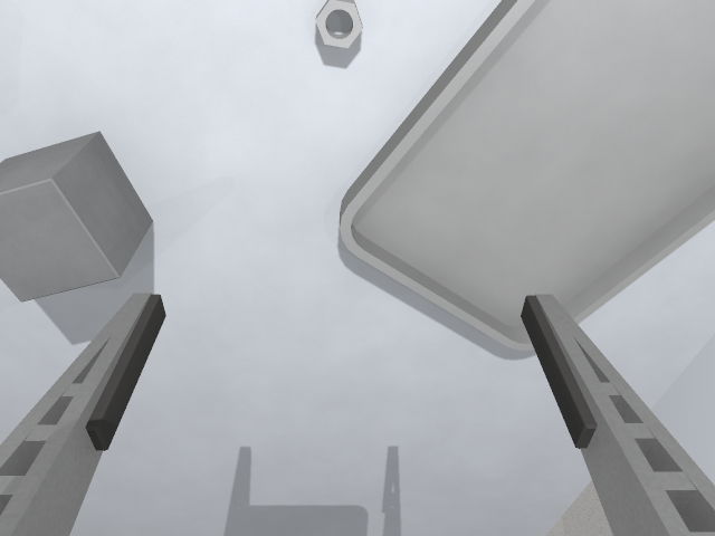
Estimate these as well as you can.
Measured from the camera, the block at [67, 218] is 23.9 cm away.
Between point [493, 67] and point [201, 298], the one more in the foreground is point [493, 67].
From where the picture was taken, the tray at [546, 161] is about 28.7 cm away.
